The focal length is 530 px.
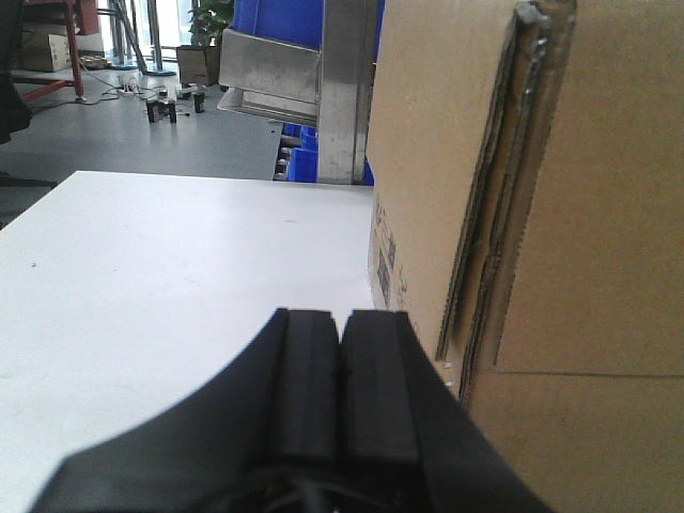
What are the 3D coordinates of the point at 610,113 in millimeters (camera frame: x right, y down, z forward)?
(86, -36, 162)

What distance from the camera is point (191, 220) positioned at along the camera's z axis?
588mm

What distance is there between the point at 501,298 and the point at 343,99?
0.52 meters

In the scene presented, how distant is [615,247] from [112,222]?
509 mm

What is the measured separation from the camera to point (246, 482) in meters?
0.06

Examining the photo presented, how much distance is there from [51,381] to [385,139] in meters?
0.28

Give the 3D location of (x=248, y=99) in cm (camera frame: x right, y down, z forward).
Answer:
(-11.1, -18.2, 72.4)

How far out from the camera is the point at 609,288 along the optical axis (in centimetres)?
19.0

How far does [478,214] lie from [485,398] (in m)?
0.08

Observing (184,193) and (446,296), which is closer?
(446,296)

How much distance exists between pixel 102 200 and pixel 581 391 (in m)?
0.56

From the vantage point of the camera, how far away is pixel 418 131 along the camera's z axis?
272 millimetres

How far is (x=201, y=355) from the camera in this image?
1.263 feet

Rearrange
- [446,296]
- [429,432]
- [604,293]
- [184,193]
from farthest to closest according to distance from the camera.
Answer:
[184,193], [446,296], [604,293], [429,432]

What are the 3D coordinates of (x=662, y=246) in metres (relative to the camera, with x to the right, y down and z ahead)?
(0.114, 0.005, 0.183)

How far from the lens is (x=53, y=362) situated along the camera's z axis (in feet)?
1.20

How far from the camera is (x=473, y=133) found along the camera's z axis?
0.19m

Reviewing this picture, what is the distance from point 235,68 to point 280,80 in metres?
0.06

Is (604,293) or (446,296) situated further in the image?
(446,296)

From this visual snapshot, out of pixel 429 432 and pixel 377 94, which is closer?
pixel 429 432

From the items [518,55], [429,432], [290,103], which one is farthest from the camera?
[290,103]

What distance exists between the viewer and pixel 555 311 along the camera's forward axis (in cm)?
19.5

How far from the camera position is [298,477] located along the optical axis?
0.232 ft
